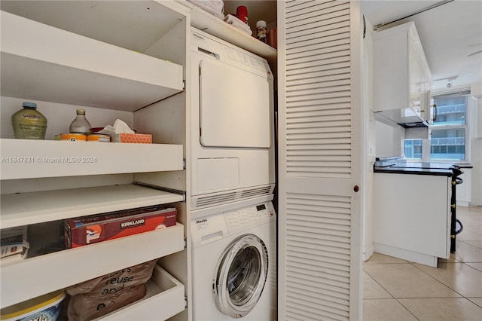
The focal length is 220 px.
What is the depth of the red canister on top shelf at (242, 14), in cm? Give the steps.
Opposite edges: (244, 5), (245, 23)
True span ≈ 11.7 cm
Span in the image = √((245 − 244)² + (23 − 5)²) = 18 px
Depth = focal length × true span / span in the image = 220 × 11.7 / 18 = 143.0 cm
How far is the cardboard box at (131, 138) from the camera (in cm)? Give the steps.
Opposite edges: (110, 138), (152, 138)
True span ≈ 17.0 cm
Span in the image = 152 − 110 = 42 px
Depth = focal length × true span / span in the image = 220 × 17.0 / 42 = 89.0 cm
